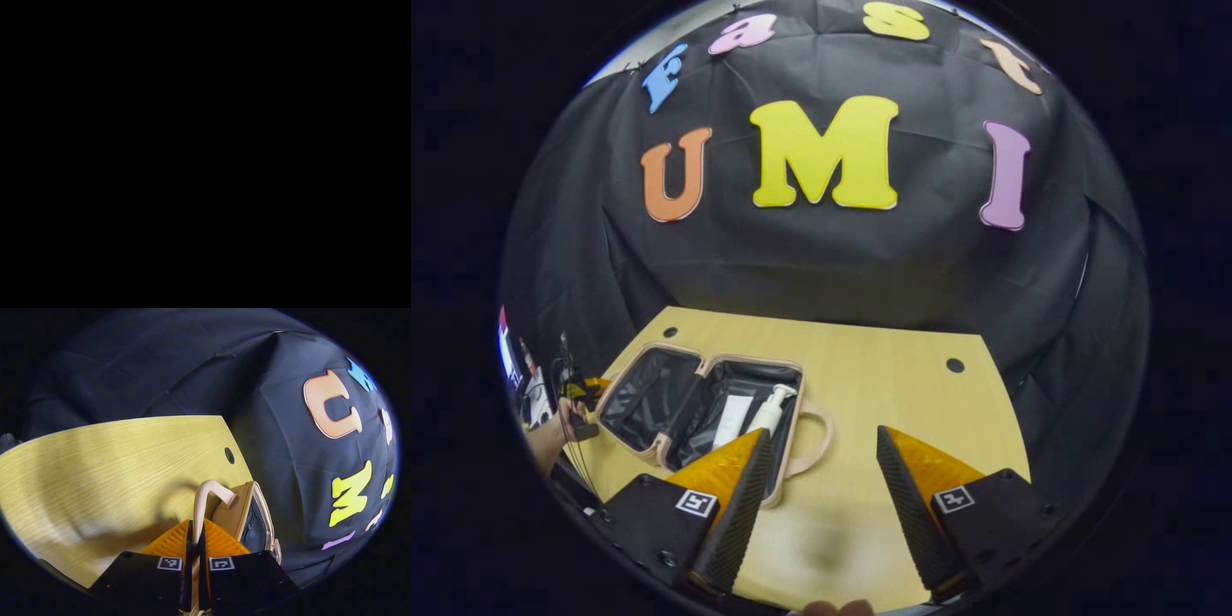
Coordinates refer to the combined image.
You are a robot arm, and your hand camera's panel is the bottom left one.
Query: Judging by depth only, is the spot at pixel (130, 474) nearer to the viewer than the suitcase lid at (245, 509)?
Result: yes
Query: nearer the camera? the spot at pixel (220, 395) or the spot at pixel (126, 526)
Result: spot at pixel (126, 526)
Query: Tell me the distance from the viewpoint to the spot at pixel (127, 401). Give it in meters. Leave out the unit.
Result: 0.425
